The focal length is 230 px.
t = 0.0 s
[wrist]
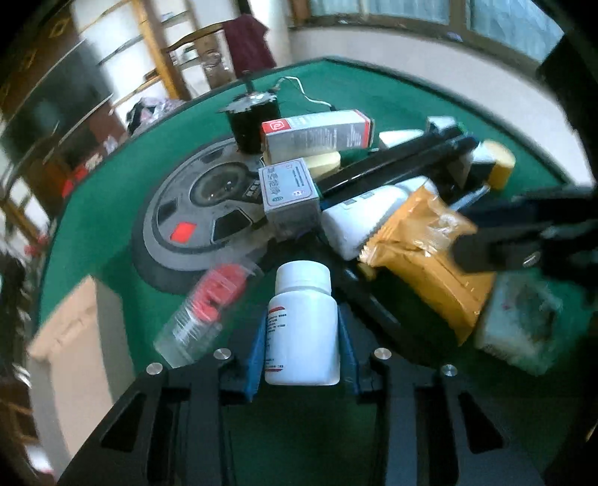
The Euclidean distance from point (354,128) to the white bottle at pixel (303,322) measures 15 cm.
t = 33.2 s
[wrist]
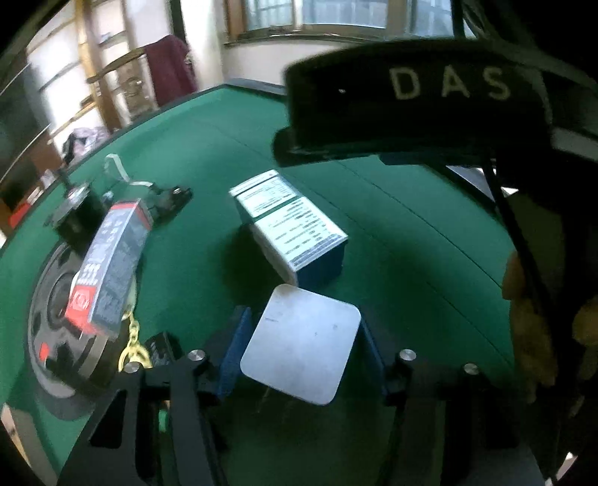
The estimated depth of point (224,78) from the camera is 135 cm.
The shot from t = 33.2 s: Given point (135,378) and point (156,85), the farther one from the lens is point (156,85).
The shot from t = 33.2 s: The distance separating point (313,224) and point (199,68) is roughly 178 cm.
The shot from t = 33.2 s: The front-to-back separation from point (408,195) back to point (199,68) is 92 cm.
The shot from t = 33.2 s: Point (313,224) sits 12 cm from the camera.
